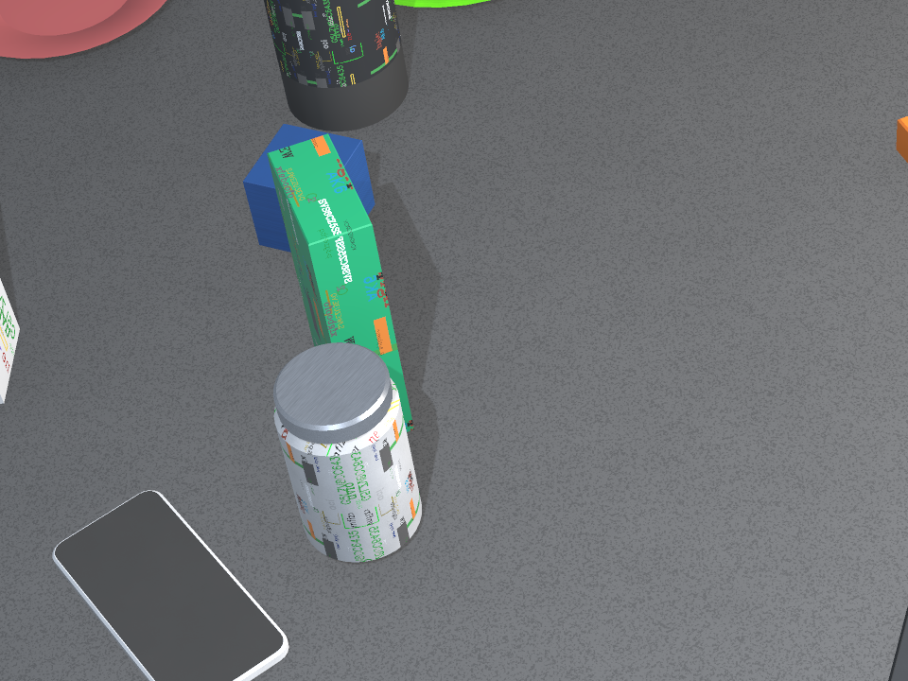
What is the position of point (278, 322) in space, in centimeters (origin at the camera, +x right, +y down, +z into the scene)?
(-11.3, -1.2, 138.8)

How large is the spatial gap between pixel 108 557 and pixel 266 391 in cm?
15.5

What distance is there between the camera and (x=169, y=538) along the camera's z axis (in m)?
1.26

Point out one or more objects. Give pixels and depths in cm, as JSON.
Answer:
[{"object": "phone", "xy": [168, 596], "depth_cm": 123.6}, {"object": "jar", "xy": [347, 451], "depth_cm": 117.0}]

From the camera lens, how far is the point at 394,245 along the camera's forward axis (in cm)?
142.4

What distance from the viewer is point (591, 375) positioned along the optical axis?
132.4cm

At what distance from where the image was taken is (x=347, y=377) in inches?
46.48

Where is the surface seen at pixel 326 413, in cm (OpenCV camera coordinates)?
(-6.9, 4.0, 116.4)

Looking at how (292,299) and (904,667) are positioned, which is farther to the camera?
(292,299)

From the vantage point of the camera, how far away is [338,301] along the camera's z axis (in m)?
1.22

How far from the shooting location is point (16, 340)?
140.2 centimetres

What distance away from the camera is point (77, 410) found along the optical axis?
1356 millimetres

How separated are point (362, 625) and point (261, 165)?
0.34 meters

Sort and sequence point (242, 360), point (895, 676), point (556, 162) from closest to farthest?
point (895, 676), point (242, 360), point (556, 162)

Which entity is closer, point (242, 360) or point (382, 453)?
point (382, 453)

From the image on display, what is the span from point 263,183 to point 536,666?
0.39 metres

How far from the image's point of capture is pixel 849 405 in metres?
1.28

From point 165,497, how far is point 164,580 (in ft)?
0.21
